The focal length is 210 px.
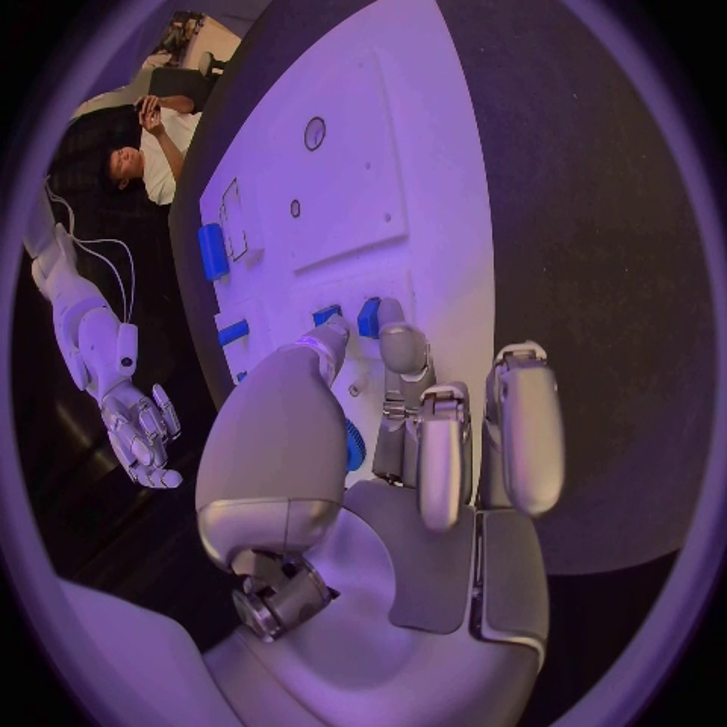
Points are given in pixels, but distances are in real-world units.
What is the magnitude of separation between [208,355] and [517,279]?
553 mm

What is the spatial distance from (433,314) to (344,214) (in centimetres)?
8.4

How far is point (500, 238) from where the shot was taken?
9.7 centimetres

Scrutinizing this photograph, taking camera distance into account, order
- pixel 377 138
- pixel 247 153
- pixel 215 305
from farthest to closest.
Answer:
pixel 215 305 → pixel 247 153 → pixel 377 138

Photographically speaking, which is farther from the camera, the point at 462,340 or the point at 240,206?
the point at 240,206

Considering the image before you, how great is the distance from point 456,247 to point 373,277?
0.06 m

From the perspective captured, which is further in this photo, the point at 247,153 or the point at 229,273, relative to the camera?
the point at 229,273

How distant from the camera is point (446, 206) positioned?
0.10m

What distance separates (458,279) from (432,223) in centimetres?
3.2

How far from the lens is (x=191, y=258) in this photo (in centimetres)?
31.6

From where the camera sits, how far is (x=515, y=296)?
0.339ft

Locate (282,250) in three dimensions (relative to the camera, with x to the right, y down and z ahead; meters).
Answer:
(-0.078, -0.085, 0.172)

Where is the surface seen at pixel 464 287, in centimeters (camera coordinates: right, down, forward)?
(6.0, -3.8, 11.4)

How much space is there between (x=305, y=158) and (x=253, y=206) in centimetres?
7.6

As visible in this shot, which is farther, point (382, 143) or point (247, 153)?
point (247, 153)

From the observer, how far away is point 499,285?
10.6 cm

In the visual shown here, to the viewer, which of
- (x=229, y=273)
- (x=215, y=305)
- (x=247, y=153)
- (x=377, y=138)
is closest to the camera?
(x=377, y=138)

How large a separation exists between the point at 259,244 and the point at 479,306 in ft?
0.66

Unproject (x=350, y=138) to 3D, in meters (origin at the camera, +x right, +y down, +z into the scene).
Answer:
(-0.010, -0.125, 0.109)

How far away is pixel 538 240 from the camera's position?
86 millimetres

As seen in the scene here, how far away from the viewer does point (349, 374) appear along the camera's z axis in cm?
17.9

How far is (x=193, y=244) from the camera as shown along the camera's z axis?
29.8cm

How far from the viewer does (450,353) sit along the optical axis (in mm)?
130
